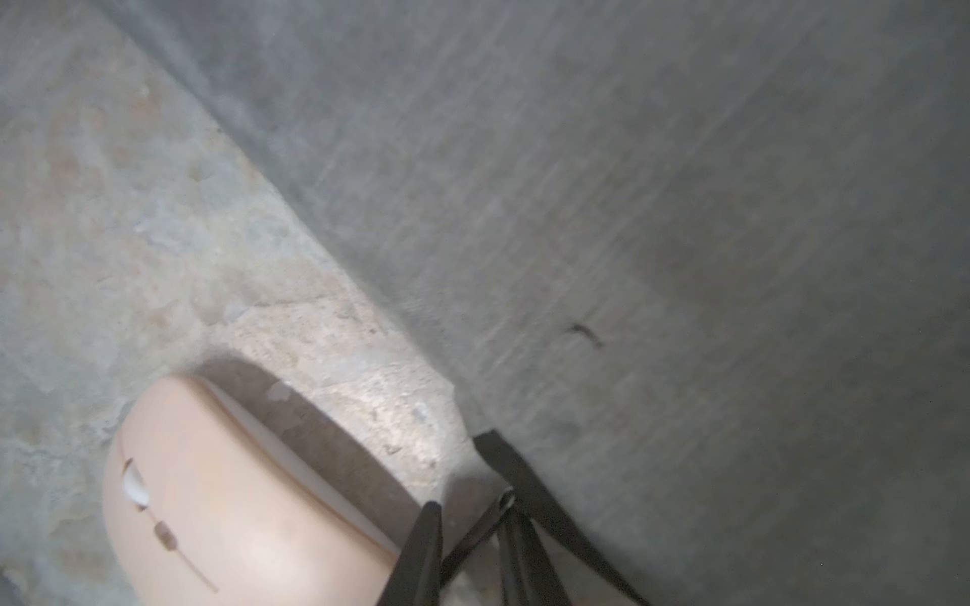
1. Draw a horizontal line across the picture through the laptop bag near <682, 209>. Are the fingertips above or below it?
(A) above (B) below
B
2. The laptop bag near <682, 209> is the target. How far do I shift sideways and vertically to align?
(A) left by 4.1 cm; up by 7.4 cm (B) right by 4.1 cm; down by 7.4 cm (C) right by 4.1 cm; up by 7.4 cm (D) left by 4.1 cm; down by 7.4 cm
C
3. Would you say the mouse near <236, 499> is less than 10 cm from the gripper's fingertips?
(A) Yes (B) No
A
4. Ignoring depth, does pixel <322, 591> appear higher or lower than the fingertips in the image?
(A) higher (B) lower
B
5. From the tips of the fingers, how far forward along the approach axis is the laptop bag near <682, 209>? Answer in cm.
0.7 cm.
